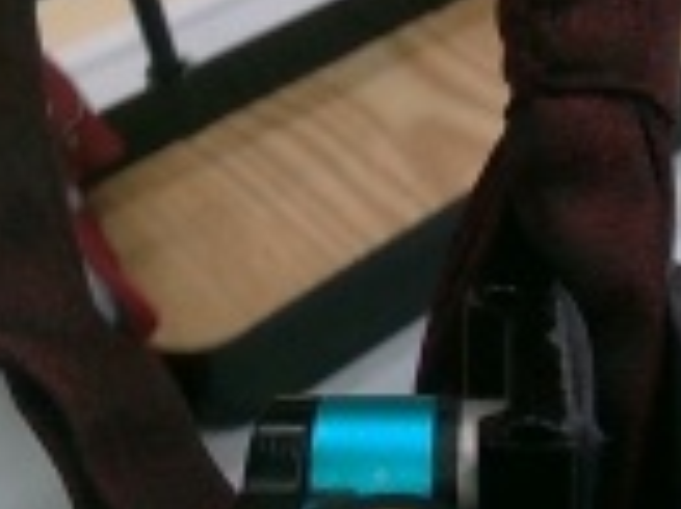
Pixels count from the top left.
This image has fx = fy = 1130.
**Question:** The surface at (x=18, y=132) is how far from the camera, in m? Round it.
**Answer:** 0.10 m

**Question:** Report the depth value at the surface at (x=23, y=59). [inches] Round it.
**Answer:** 4 in

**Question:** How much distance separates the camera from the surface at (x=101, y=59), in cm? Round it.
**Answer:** 39 cm

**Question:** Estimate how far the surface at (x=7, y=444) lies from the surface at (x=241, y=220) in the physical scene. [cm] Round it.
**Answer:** 8 cm

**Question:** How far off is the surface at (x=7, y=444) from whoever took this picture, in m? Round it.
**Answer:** 0.28 m

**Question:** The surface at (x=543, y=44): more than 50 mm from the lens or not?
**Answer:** yes

